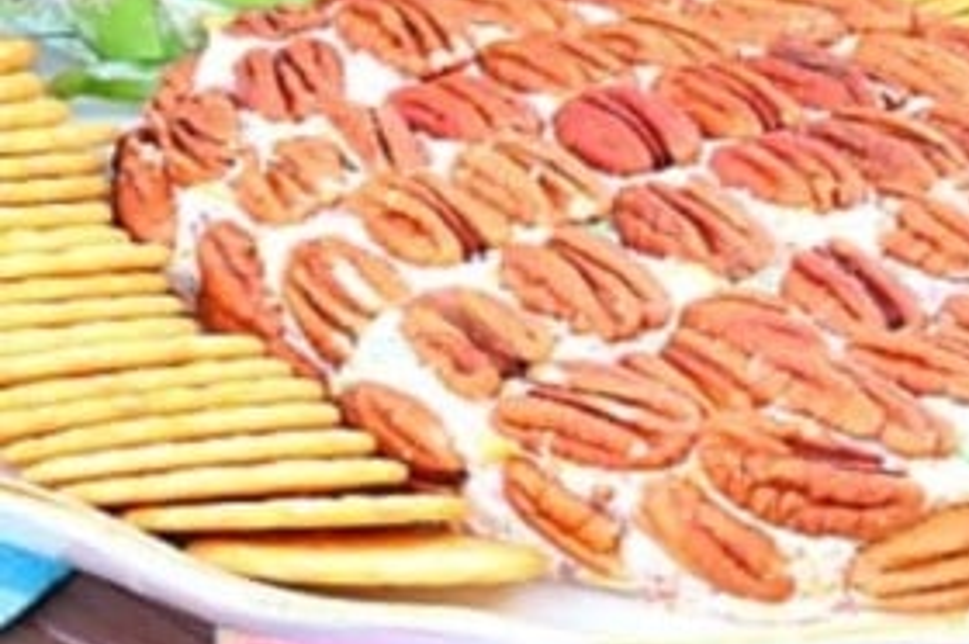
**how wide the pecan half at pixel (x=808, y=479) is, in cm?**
Approx. 1.6 cm

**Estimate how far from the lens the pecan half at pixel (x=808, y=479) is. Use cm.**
Approx. 78.0 cm

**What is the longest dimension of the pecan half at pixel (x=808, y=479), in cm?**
Approx. 3.7 cm

